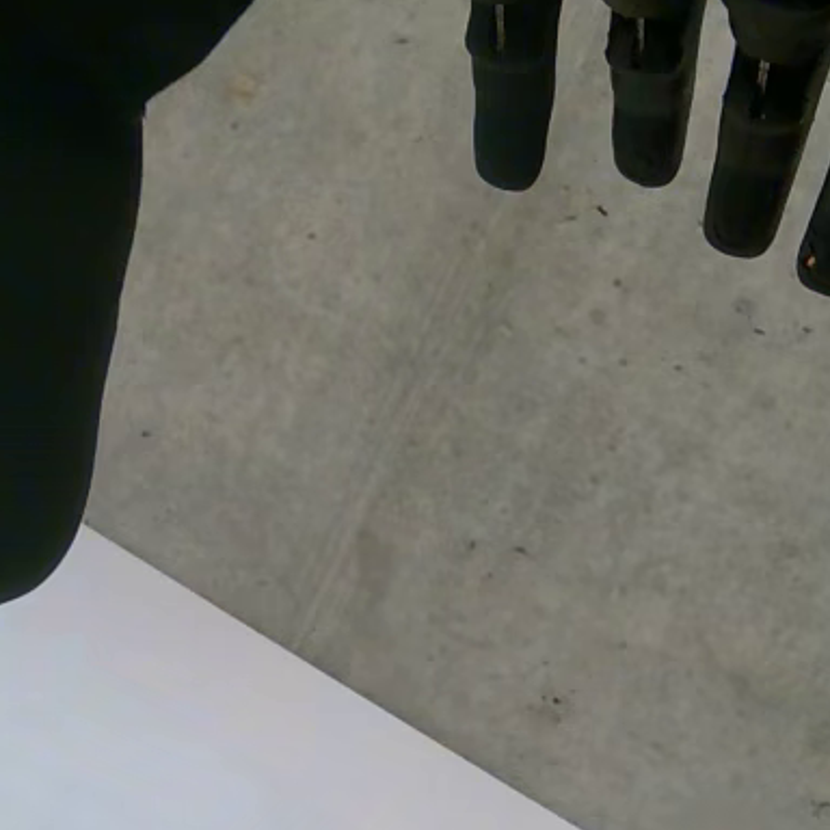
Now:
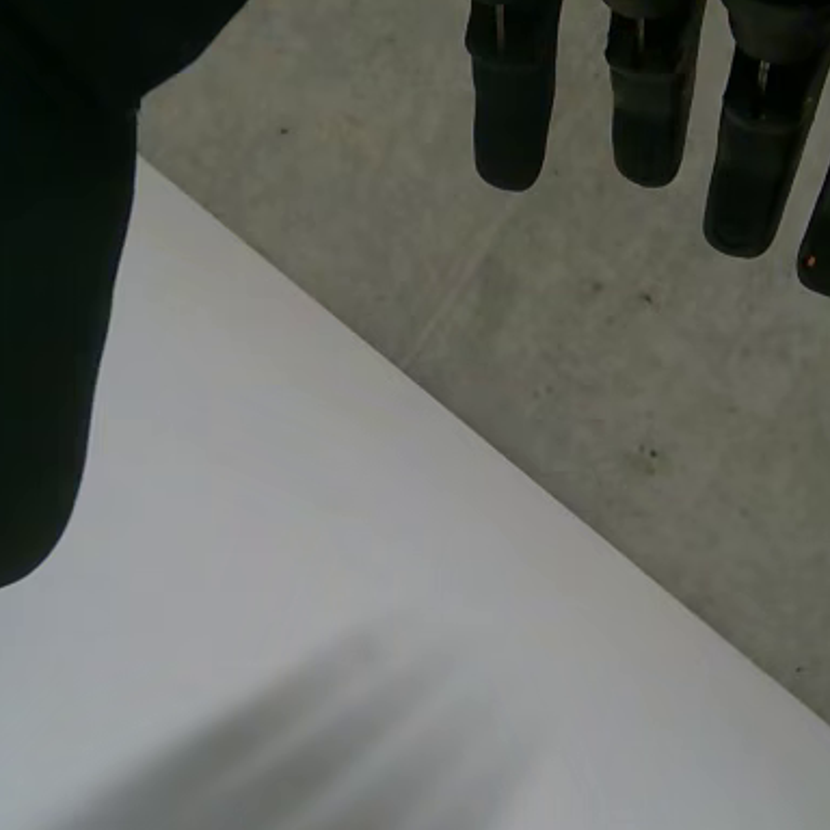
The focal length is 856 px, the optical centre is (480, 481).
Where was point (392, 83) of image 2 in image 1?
[245, 379]
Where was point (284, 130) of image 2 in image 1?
[145, 433]
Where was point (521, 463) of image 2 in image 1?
[428, 729]
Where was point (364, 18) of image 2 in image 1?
[210, 324]
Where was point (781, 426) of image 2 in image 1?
[672, 655]
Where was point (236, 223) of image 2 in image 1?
[107, 527]
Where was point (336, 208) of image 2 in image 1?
[205, 501]
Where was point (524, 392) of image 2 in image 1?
[418, 657]
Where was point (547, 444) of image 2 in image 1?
[451, 705]
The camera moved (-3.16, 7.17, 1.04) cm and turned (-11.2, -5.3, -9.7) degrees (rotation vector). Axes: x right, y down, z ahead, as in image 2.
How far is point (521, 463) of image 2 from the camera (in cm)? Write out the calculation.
Match in image 1: (428, 729)
Lens distortion: small
With the camera's turn undone = (428, 729) rotated by (11.2, 5.3, 9.7) degrees = (482, 550)
Parallax in y = 550 − 463 = 87 px
Pixels from centre = 550 − 481 = 69 px
Depth = (focal length × move down − pixels from centre × move ahead) / parallax = (856 × 7.17 − 69 × 1.04) / 87 = (6137.52 − 71.76) / 87 = 6065.76 / 87 = 69.7 cm
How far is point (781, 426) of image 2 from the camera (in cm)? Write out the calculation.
Match in image 1: (672, 655)
Lens distortion: small
With the camera's turn undone = (672, 655) rotated by (11.2, 5.3, 9.7) degrees = (733, 524)
Parallax in y = 524 − 426 = 98 px
Pixels from centre = 524 − 481 = 43 px
Depth = (focal length × move down − pixels from centre × move ahead) / parallax = (856 × 7.17 − 43 × 1.04) / 98 = (6137.52 − 44.72) / 98 = 6092.8 / 98 = 62.2 cm
